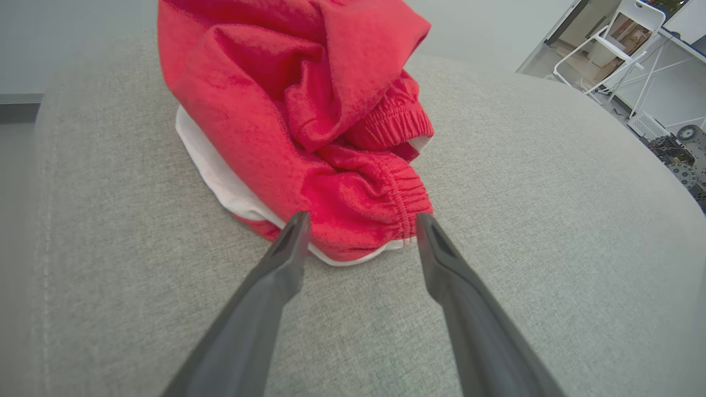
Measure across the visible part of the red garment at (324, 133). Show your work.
Actual size ≈ 14.0 cm
Edges: (177, 133), (433, 133)
Size in pixels = 433 - 177 = 256 px
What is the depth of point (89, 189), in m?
0.142
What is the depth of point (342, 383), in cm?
11.7
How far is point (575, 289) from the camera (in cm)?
19.8
